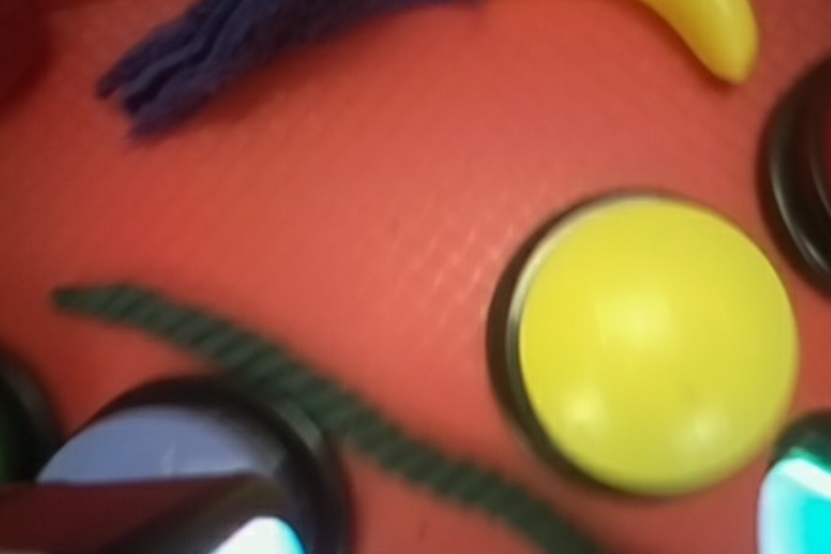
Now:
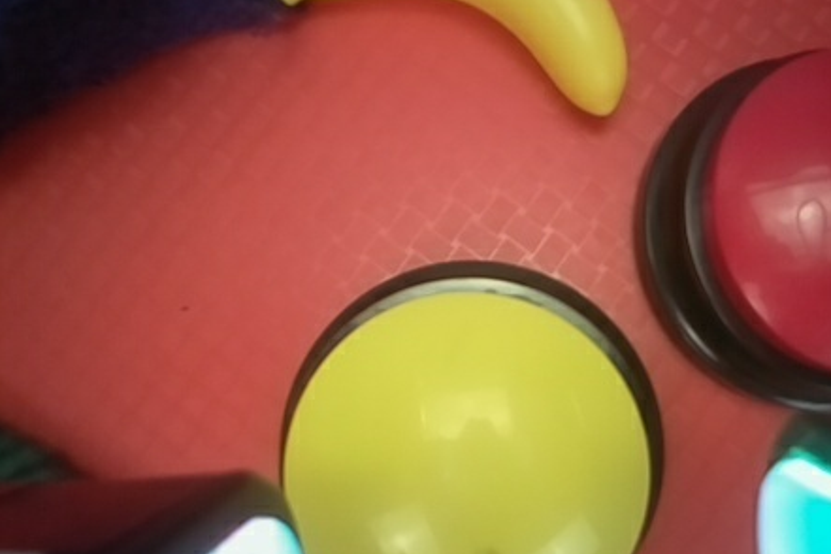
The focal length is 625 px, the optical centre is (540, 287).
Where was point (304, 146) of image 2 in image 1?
[493, 98]
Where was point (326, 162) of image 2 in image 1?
[511, 112]
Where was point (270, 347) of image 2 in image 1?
[467, 257]
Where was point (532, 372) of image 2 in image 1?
[713, 257]
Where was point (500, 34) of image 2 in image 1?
[647, 17]
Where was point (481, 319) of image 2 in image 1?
[673, 218]
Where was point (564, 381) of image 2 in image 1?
[736, 264]
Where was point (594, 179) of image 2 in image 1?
[723, 132]
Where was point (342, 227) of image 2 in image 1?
[524, 163]
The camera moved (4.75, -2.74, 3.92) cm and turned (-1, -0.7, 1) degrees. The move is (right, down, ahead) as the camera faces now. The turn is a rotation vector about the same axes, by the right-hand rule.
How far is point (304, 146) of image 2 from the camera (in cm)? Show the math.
In image 1: (493, 98)
Lens distortion: small
Corrected for the turn = (493, 98) rotated by (1, 0.7, -1) degrees = (497, 87)
Parallax in x = 497 - 304 = 193 px
Pixels from centre = 497 - 540 = -43 px
Depth = (focal length * move right - pixels from centre * move ahead) / parallax = (625 * 4.75 - (-43) * 3.92) / 193 = (2968.75 - (-168.56)) / 193 = 3137.31 / 193 = 16.3 cm
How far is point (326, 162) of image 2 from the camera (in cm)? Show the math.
In image 1: (511, 112)
Lens distortion: small
Corrected for the turn = (511, 112) rotated by (1, 0.7, -1) degrees = (515, 101)
Parallax in x = 515 - 326 = 189 px
Pixels from centre = 515 - 540 = -25 px
Depth = (focal length * move right - pixels from centre * move ahead) / parallax = (625 * 4.75 - (-25) * 3.92) / 189 = (2968.75 - (-98)) / 189 = 3066.75 / 189 = 16.2 cm
